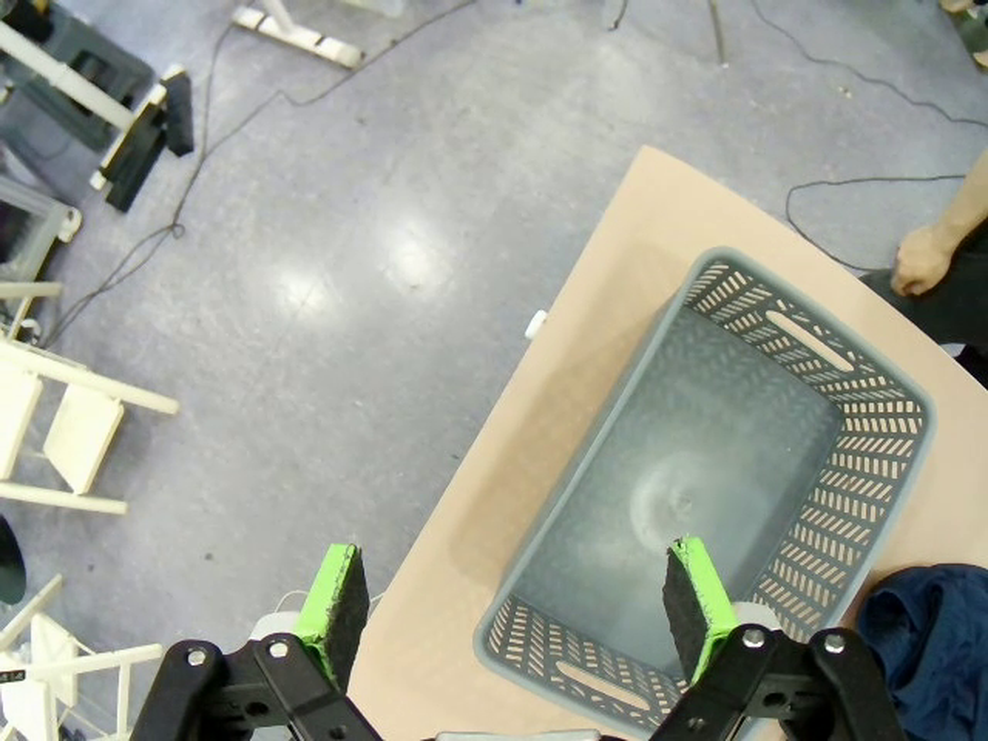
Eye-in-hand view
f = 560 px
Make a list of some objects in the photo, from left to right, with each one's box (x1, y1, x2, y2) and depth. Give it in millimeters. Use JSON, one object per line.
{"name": "white wooden chair", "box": [0, 340, 179, 514], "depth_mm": 1151}
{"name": "gray plastic basket", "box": [475, 249, 934, 736], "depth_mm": 434}

